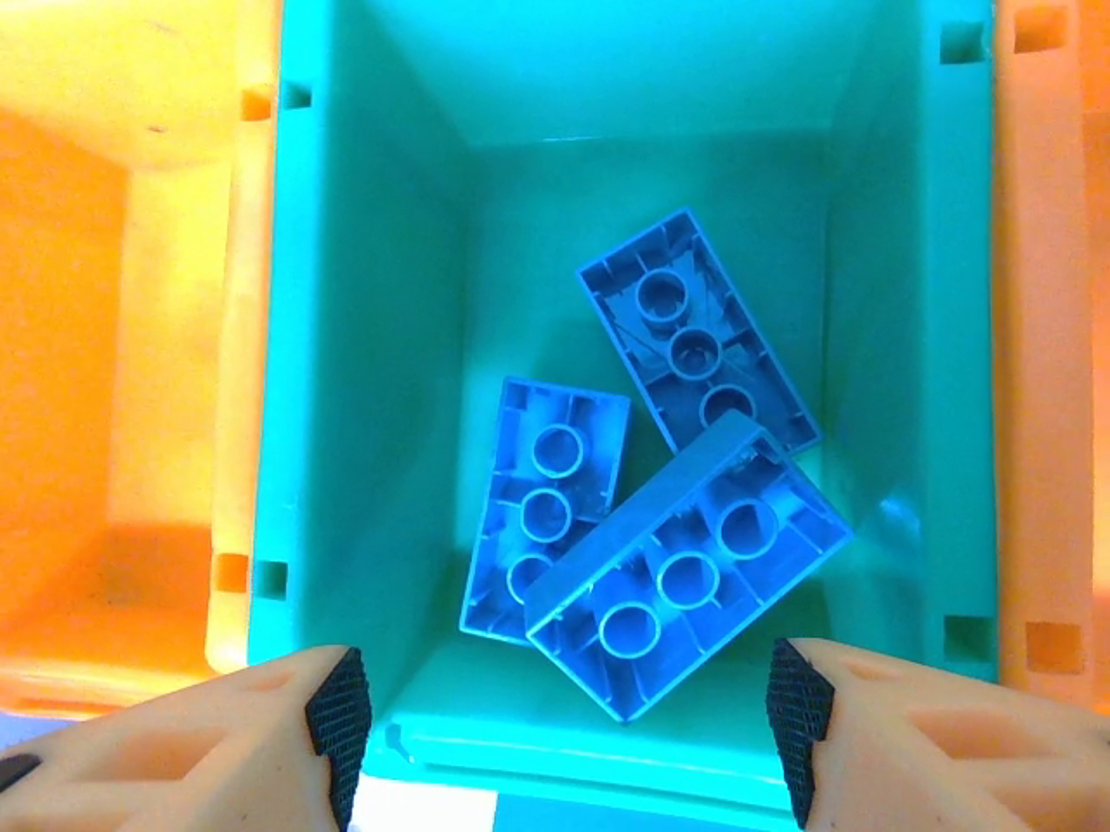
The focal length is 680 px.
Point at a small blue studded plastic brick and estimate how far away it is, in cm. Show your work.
Pixel: (561, 434)
Endpoints: (521, 644), (568, 388)
Apparent size = sqrt((568 - 521)^2 + (644 - 388)^2) = 260 px
True size: about 6.4 cm
Depth = focal length * true size / apparent size = 680 * 6.4 / 260 = 16.7 cm
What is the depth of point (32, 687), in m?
0.177
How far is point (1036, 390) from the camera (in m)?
0.095
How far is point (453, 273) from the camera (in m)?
0.186
